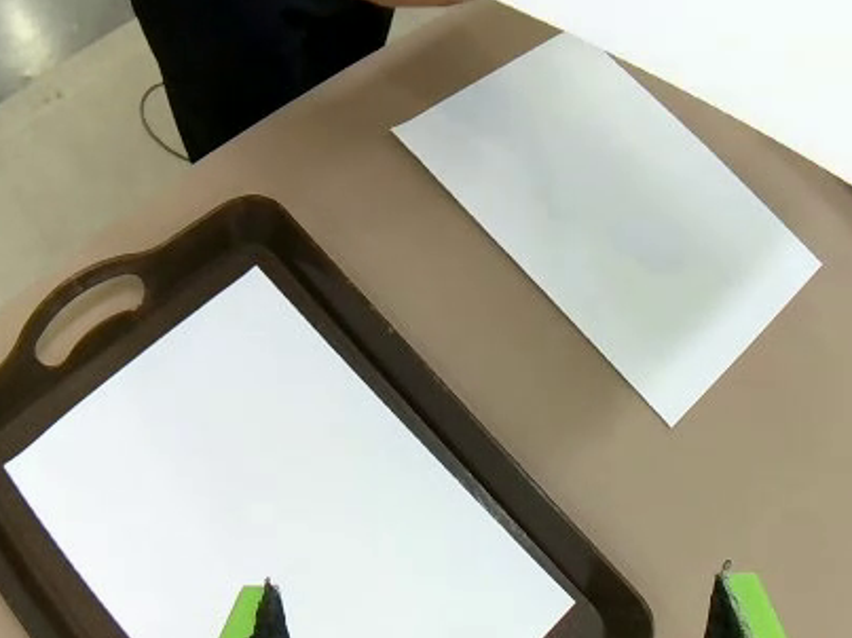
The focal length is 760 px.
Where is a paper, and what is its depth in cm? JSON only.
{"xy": [618, 212], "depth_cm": 56.2}
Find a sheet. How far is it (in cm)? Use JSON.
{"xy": [237, 459], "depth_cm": 44.2}
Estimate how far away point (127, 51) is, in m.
1.58
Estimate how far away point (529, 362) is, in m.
0.51
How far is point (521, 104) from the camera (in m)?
0.58
